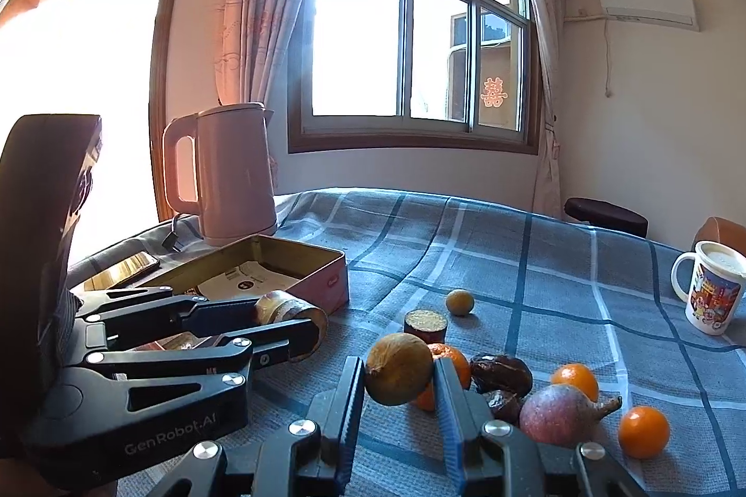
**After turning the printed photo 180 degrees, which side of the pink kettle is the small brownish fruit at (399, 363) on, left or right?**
left

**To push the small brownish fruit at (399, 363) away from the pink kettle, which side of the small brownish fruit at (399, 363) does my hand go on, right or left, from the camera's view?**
left

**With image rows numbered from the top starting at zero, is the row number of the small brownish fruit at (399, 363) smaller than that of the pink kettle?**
no

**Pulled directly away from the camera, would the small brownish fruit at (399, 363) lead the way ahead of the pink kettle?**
no

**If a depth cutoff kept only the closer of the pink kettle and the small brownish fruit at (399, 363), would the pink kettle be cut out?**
yes

